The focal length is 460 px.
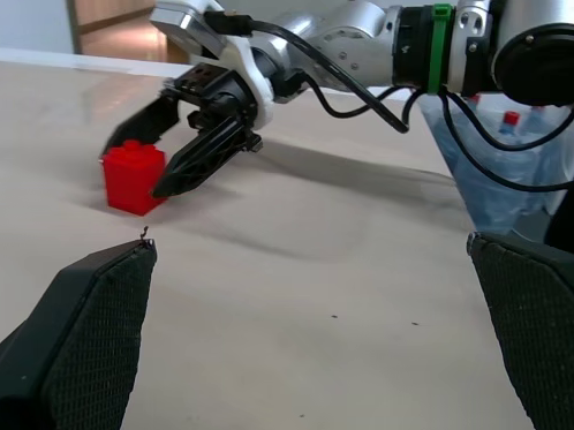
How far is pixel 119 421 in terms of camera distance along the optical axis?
7.5 centimetres

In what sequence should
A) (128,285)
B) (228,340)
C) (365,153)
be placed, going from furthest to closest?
1. (365,153)
2. (228,340)
3. (128,285)

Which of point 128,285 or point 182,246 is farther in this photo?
point 182,246

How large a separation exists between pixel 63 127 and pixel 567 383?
48.2 cm

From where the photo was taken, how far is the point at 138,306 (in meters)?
0.089

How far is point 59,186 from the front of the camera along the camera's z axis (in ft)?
1.123

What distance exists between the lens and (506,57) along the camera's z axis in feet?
1.004

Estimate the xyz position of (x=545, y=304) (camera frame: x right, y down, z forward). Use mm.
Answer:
(43, 15, 76)

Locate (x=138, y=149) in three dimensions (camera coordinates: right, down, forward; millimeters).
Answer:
(-104, -46, 317)

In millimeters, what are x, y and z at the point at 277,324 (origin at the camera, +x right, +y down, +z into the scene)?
(-5, 57, 234)

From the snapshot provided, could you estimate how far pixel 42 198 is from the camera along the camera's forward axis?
0.325 m

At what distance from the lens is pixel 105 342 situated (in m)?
0.072

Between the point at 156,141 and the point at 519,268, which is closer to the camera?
the point at 519,268

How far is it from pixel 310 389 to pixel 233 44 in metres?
0.235

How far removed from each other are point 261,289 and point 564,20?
0.249 meters

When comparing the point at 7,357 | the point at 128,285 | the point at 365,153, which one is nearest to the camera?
the point at 7,357

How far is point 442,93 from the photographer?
36.4 cm

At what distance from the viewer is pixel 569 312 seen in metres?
0.070

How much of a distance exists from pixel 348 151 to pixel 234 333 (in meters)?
0.275

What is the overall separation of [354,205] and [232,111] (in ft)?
0.383

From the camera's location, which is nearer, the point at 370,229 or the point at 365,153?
the point at 370,229

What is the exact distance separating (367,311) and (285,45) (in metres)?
0.221

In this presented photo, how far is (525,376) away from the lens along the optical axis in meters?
0.081
